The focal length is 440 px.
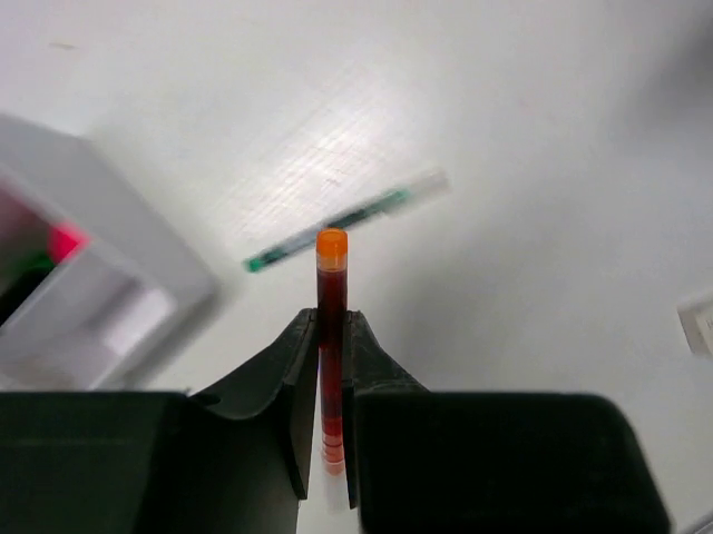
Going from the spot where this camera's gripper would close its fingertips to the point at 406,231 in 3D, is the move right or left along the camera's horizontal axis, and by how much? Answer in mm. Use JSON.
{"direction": "right", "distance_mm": 43}

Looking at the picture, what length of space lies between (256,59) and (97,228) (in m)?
0.148

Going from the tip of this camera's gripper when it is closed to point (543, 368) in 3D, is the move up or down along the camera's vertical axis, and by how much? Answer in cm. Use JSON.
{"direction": "down", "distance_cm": 4.9}

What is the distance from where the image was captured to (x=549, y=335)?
290 mm

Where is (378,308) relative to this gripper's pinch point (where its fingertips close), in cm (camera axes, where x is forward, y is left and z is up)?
(14.5, -2.6, -0.8)

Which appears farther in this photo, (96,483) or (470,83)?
(470,83)

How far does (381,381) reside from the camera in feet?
0.281

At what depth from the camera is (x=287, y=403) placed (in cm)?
7.2

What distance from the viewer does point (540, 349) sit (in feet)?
0.956

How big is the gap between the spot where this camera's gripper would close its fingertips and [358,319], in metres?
0.019

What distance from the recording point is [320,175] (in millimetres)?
287

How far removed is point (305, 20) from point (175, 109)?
10.2 cm

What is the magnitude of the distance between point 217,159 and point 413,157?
0.423 ft

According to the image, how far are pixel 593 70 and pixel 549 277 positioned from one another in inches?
5.18

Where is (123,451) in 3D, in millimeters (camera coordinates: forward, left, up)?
(31, 16, -13)

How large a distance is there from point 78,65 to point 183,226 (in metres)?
0.127

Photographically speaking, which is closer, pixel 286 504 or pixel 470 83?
pixel 286 504

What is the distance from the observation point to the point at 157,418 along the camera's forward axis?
1.30 inches

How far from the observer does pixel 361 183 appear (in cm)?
28.5

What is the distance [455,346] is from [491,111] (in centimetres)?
15.4

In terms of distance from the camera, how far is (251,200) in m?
0.291

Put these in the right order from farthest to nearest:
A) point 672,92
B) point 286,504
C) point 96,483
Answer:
point 672,92 > point 286,504 > point 96,483

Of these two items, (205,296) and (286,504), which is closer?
(286,504)

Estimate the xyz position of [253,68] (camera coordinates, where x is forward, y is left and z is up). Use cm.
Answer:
(28.1, 6.1, 13.1)

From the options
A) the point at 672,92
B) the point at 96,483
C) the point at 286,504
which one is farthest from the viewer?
the point at 672,92

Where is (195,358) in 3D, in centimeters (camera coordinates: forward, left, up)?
(30.7, 10.7, -6.2)

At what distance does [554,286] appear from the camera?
28.6 cm
